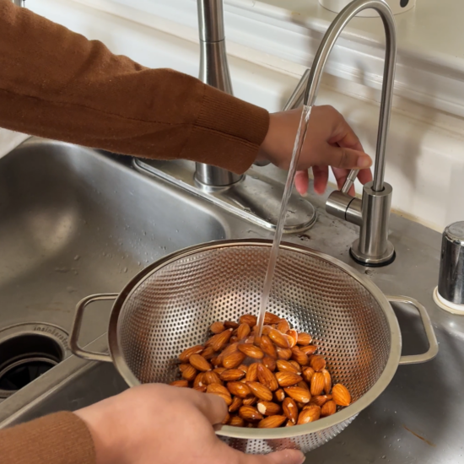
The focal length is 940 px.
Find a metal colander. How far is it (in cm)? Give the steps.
Location: (233, 294)
Opposite edges: (80, 301), (435, 346)
Apparent size = sqrt((435 - 80)**2 + (346 - 301)**2) = 358 px
Physical size ~ 29.1 cm
Depth = focal length * physical size / apparent size = 940 * 29.1 / 358 = 76.4 cm
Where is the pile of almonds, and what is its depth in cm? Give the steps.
Location: (262, 374)
Opposite edges: (183, 352), (350, 398)
Apparent size = sqrt((350 - 183)**2 + (398 - 352)**2) = 173 px
Physical size ~ 13.6 cm
Depth = focal length * physical size / apparent size = 940 * 13.6 / 173 = 73.9 cm
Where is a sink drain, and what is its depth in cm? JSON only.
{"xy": [16, 358], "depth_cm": 93.9}
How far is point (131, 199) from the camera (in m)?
0.989
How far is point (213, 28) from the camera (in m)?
0.834
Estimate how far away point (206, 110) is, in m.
0.778
